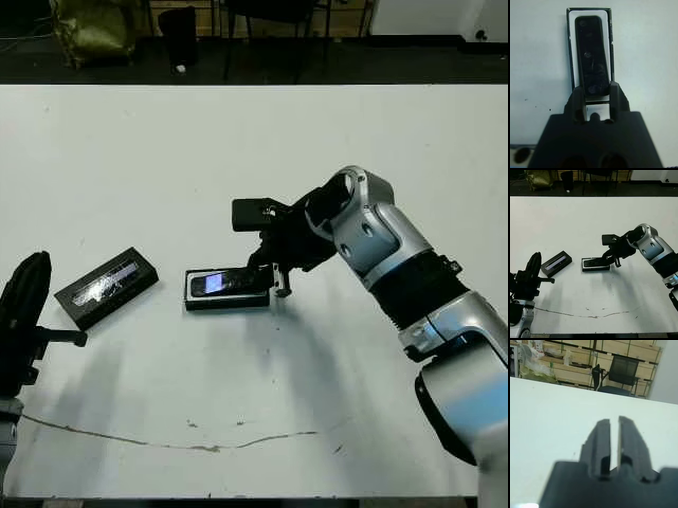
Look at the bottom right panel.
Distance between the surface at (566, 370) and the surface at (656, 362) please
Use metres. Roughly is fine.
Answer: About 1.59 m.
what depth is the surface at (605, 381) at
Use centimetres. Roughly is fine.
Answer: It's roughly 286 cm from the lens.
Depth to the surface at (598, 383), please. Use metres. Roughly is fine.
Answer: About 2.66 m from the camera.
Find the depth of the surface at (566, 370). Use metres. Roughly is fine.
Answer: Maybe 2.87 m.
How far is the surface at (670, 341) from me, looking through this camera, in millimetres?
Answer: That's 2545 mm.
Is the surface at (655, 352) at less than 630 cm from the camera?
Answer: Yes
